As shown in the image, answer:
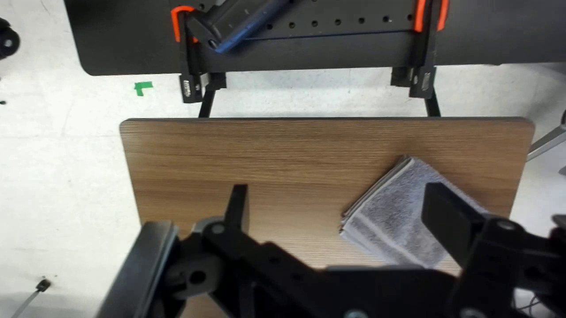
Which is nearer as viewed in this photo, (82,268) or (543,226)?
(543,226)

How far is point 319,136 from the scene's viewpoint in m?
0.52

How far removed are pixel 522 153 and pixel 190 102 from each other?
48.7cm

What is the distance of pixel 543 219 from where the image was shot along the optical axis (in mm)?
1372

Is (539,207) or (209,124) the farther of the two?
(539,207)

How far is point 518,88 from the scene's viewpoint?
3.884 ft

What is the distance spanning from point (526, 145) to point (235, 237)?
0.53m

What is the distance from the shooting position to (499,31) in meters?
0.42

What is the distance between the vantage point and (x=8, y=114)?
163.9 cm

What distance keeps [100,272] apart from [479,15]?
2.32m

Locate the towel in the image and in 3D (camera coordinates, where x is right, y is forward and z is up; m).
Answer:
[393,212], at (0.180, 0.536, -0.086)

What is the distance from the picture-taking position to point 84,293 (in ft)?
7.00

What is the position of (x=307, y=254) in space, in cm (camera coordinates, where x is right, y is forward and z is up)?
(4.3, 62.2, -18.1)

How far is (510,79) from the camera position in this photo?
46.22 inches

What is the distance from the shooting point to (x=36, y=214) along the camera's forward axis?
6.231ft

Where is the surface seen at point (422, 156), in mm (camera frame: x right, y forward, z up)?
(218, 511, 7)

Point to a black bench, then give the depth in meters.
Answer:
(345, 49), 0.416 meters

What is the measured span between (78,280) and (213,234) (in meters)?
2.48

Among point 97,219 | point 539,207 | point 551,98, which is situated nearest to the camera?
point 551,98
